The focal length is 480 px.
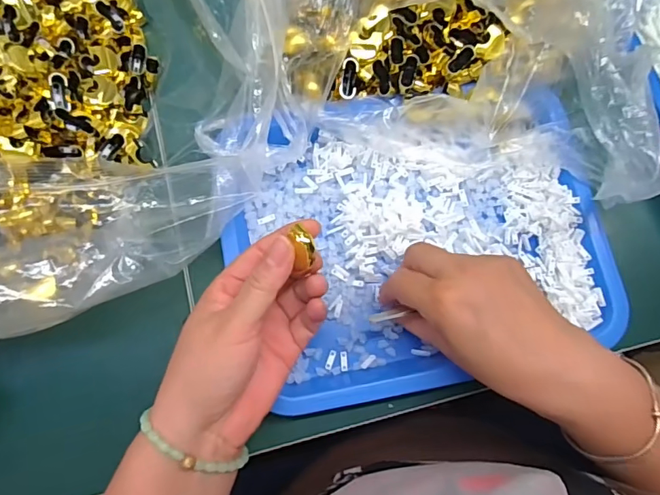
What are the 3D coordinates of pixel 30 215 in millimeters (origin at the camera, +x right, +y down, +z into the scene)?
(-221, -23, 350)

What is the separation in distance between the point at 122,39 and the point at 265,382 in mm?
308

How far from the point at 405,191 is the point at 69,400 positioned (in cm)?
30.8

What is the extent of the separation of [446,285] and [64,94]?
317mm

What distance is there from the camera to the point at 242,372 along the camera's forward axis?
0.27 m

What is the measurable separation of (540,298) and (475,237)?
0.279 feet

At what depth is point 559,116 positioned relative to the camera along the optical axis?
389mm

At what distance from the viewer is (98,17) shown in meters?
0.40

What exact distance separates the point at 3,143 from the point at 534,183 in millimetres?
406

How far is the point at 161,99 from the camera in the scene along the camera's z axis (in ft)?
1.26

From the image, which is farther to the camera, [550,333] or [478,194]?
[478,194]

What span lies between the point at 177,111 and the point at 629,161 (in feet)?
1.06

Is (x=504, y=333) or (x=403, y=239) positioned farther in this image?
(x=403, y=239)

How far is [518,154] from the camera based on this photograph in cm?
39.1

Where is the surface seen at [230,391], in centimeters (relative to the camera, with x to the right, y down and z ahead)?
(-5.4, 7.9, 26.3)

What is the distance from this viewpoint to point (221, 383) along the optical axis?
0.847ft

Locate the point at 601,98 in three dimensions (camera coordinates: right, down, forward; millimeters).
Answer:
(173, -95, 309)

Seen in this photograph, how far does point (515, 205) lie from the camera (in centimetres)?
39.2

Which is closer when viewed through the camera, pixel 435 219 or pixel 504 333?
pixel 504 333

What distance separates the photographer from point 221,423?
10.66 inches

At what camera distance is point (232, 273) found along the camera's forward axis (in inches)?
11.65
